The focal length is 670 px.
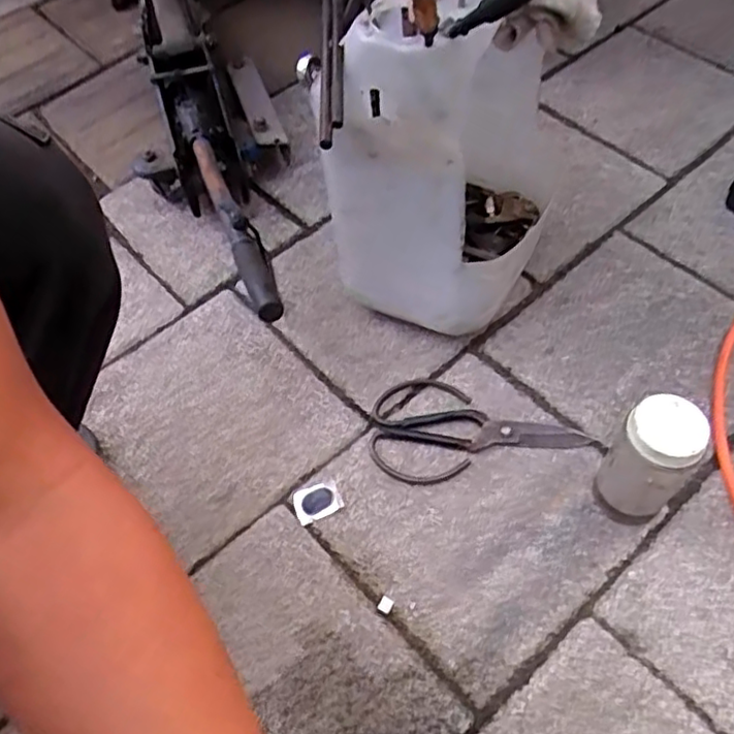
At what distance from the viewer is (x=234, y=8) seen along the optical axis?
113.8 centimetres

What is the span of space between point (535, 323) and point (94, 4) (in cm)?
88.5

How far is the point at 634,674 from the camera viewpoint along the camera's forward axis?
51.2cm

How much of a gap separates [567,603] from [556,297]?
31.9 centimetres

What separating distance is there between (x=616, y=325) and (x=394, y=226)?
266 millimetres

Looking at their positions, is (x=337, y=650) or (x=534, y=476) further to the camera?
(x=534, y=476)

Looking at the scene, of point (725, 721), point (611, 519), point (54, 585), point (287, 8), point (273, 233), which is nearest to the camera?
point (54, 585)

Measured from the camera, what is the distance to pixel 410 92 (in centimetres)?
45.9

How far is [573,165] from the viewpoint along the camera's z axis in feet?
2.595

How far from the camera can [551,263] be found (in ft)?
2.434

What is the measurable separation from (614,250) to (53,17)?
3.191ft

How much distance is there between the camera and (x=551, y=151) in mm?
826

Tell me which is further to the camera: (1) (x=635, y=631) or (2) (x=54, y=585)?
(1) (x=635, y=631)

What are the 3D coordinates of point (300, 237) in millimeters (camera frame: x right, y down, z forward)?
(-79, -155, 808)

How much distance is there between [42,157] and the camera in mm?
337

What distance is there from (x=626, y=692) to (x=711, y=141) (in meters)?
0.685

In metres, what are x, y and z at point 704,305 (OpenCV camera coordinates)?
(0.354, -0.065, 0.699)

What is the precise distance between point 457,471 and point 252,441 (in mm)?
197

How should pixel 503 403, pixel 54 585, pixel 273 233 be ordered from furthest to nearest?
pixel 273 233
pixel 503 403
pixel 54 585

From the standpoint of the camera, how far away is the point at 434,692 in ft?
1.693

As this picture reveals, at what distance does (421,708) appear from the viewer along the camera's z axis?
1.675 ft

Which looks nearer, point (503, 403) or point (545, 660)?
point (545, 660)

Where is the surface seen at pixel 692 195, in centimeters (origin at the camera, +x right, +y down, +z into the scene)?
(37.5, -19.7, 77.0)
